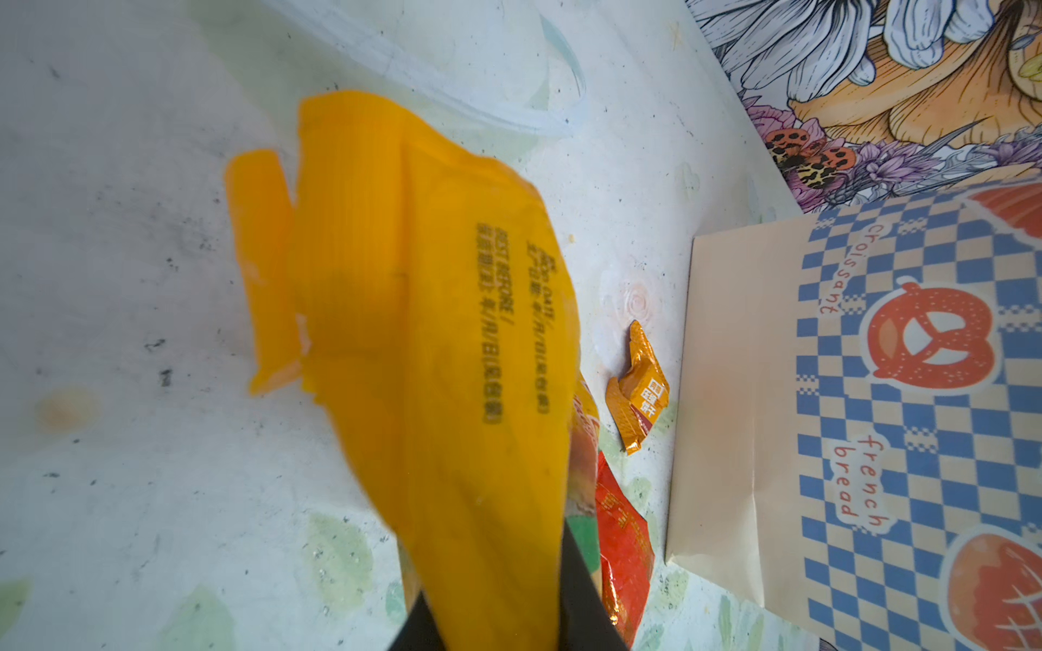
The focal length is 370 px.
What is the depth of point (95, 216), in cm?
11.8
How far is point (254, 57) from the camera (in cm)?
14.6
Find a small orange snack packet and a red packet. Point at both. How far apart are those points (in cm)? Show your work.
Small orange snack packet: pixel (638, 391), depth ≈ 25.9 cm
Red packet: pixel (627, 557), depth ≈ 23.3 cm
Gap in the image plane ≈ 9.5 cm
Depth gap = 25.9 - 23.3 = 2.6 cm
Distance = √(gap in the image plane² + depth gap²) = √(9.5² + 2.6²) = 9.8 cm
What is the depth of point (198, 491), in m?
0.129
